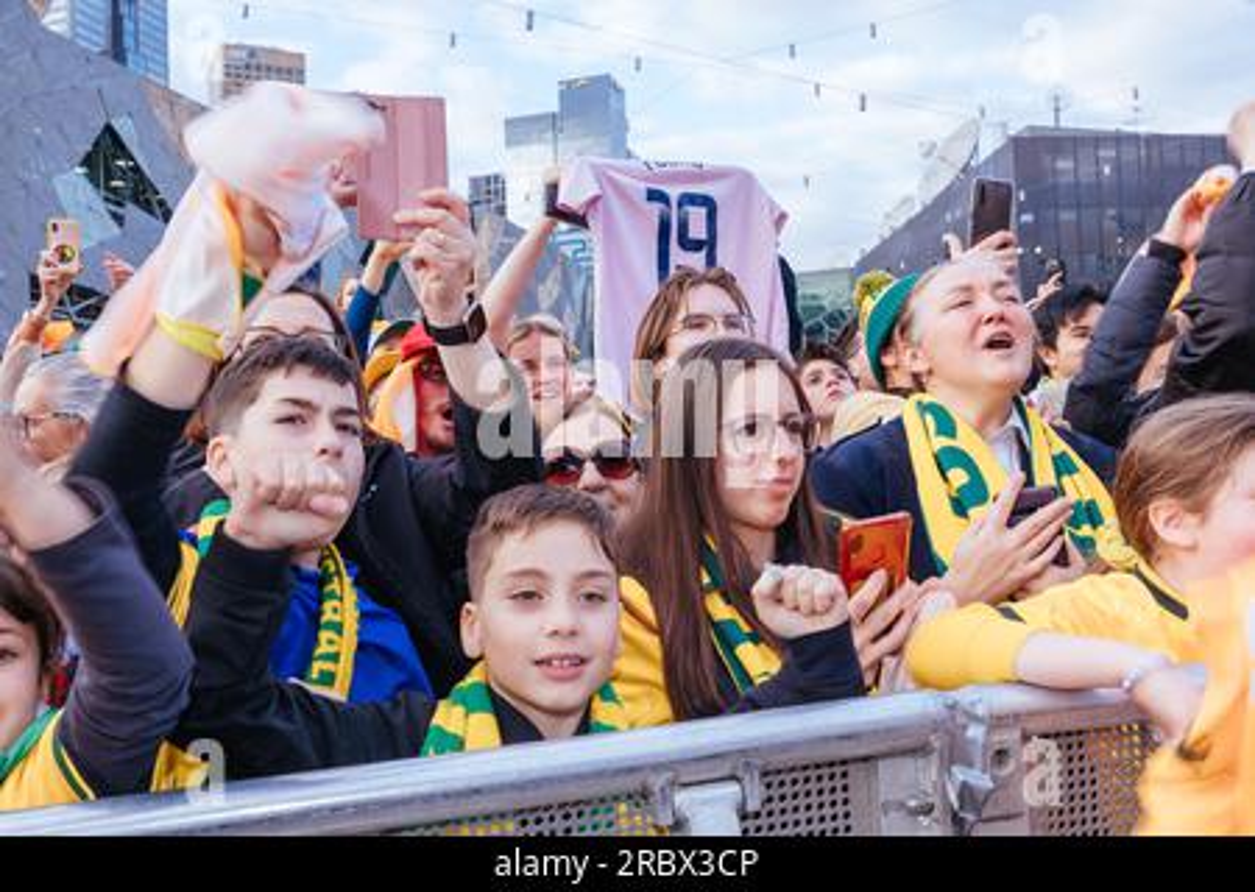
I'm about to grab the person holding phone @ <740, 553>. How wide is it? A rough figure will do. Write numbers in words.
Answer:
forty centimetres
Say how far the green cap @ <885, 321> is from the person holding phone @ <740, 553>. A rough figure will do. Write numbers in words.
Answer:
seventy-eight centimetres
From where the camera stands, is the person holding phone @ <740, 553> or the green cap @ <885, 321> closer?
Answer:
the person holding phone
